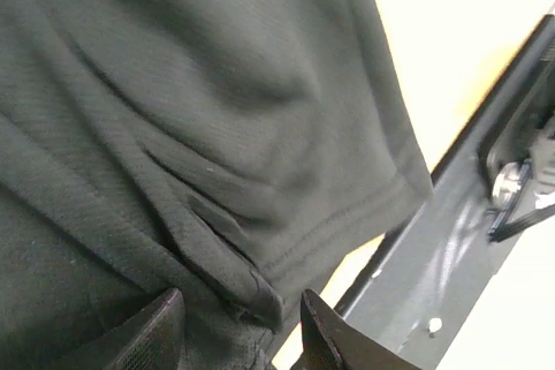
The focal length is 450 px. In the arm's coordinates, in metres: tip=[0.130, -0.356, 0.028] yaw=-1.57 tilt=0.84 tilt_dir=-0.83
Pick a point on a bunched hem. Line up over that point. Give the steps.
Bunched hem: pixel (232, 340)
Where the gripper would land: (227, 292)
Gap right in the picture ≈ 0.000 m
Gap up in the picture ≈ -0.018 m
Picture right, in the arm's axes = (cos(yaw), sin(yaw)) = (cos(-1.57), sin(-1.57)) = (0.001, -1.000)
Picture up, in the arm's axes = (-sin(yaw), cos(yaw)) = (1.000, 0.001)
Move = gap right × picture right + gap up × picture up = 0.000 × (0.001, -1.000) + (-0.018) × (1.000, 0.001) = (-0.018, 0.000) m
New position = tip + move = (0.130, -0.356) + (-0.018, 0.000) = (0.112, -0.356) m
Length of the move = √((-0.018)² + 0.000²) = 0.018 m
Lined up before moving (within 0.02 m)? 0.018 < 0.02, so yes
